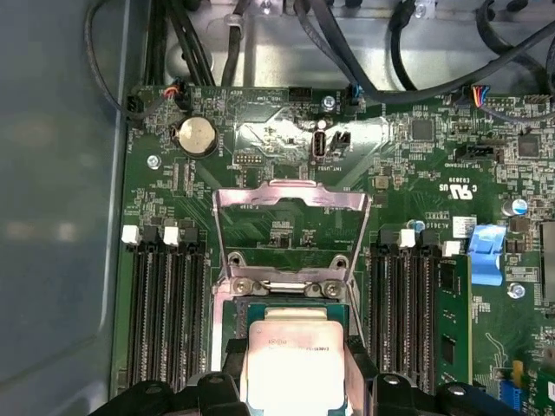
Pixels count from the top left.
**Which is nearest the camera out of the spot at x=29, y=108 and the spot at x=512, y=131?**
spot at x=29, y=108

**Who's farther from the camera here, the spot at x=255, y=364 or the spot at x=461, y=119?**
spot at x=461, y=119

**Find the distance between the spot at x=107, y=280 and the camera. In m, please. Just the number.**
0.175

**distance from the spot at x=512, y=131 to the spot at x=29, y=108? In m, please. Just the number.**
0.226

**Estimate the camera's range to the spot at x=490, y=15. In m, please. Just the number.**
0.209

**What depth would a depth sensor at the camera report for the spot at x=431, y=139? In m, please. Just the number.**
0.187

